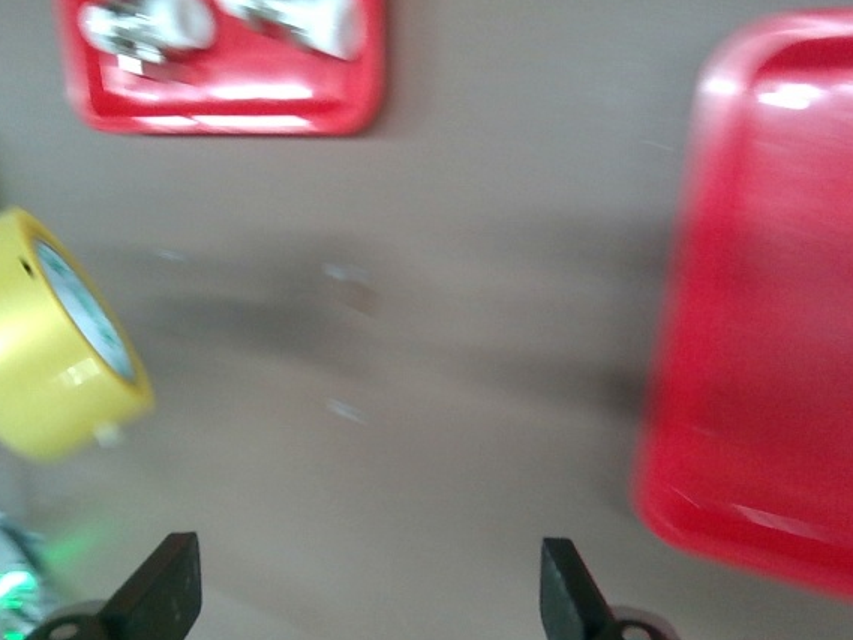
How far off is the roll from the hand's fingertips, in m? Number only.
0.206
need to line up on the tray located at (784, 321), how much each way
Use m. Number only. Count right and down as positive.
(0.243, -0.047)
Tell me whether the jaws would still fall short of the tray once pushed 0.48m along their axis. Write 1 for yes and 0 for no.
0
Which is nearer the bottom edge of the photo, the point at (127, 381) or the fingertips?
the fingertips
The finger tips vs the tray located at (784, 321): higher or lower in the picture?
lower
